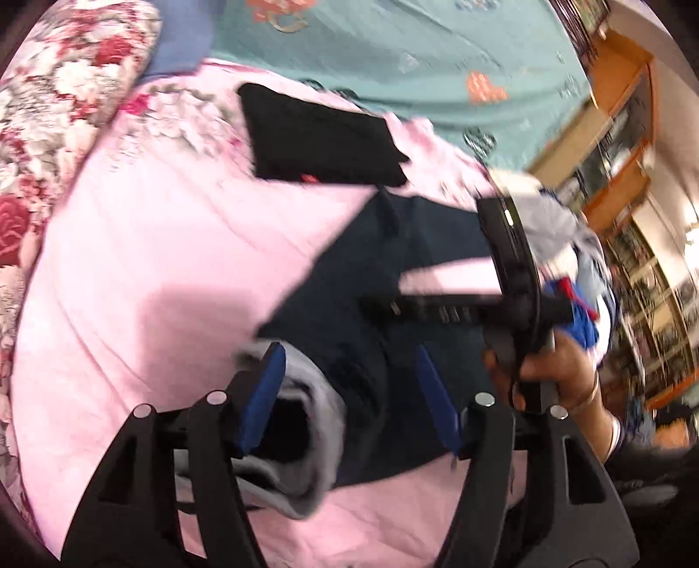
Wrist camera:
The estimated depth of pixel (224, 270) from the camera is twenty-three centimetres.
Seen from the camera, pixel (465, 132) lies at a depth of seventy-one centimetres.
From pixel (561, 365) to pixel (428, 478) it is fifteen centimetres.
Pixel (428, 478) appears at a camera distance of nineteen centimetres.
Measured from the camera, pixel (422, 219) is forty centimetres away.
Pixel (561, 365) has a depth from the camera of seventeen centimetres.
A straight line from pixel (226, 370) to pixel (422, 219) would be thirty-four centimetres long.
